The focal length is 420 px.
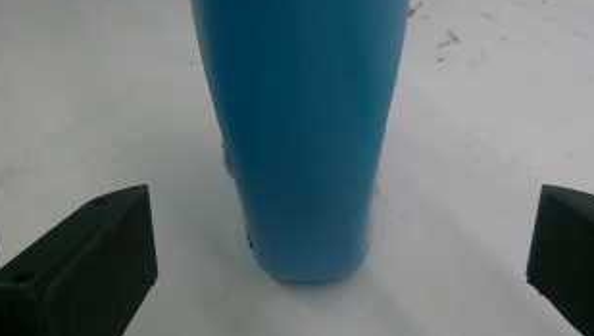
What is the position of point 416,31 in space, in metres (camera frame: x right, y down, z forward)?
(0.068, -0.078, 0.240)

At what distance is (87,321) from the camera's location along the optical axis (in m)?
0.067

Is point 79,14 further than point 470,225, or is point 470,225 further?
point 79,14

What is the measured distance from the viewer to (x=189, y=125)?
20.4 centimetres

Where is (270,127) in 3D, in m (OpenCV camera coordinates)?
(-0.006, -0.009, 0.091)

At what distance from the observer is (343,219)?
119 mm

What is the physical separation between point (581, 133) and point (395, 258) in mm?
112

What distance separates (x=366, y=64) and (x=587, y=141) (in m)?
0.158

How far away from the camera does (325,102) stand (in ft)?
0.284

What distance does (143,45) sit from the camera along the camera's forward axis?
0.808 ft

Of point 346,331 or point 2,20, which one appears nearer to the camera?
point 346,331

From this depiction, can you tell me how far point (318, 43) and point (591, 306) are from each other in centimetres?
7.1

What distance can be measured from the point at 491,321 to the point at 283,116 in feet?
0.358

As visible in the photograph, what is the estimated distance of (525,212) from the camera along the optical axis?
0.167 metres

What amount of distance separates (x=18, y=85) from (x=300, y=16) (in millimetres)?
221

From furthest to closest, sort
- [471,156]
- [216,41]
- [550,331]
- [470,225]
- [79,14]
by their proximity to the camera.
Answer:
1. [79,14]
2. [471,156]
3. [470,225]
4. [550,331]
5. [216,41]

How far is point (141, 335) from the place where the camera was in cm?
14.5

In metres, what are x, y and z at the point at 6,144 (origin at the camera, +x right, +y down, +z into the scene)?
(-0.141, -0.011, 0.205)

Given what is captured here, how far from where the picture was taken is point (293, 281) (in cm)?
14.7

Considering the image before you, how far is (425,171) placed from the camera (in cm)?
18.1

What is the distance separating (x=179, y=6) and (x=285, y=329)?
0.214 meters

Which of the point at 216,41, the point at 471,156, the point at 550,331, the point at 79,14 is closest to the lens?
the point at 216,41

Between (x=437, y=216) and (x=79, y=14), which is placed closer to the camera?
(x=437, y=216)
